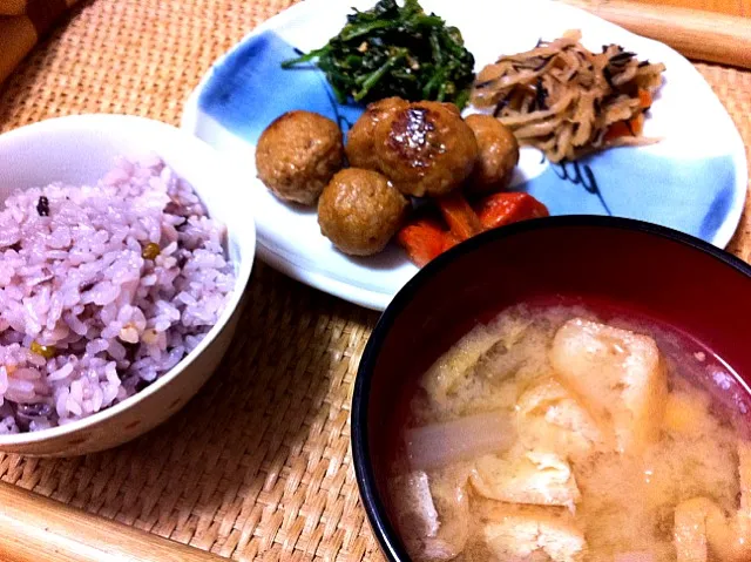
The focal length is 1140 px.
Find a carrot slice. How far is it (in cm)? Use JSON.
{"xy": [508, 209], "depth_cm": 41.1}
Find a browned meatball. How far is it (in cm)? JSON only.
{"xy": [425, 149], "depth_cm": 39.4}
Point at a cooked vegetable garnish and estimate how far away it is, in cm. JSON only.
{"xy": [570, 96], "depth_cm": 45.7}
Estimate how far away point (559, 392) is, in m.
0.330
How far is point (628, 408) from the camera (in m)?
0.326
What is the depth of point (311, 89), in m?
0.459
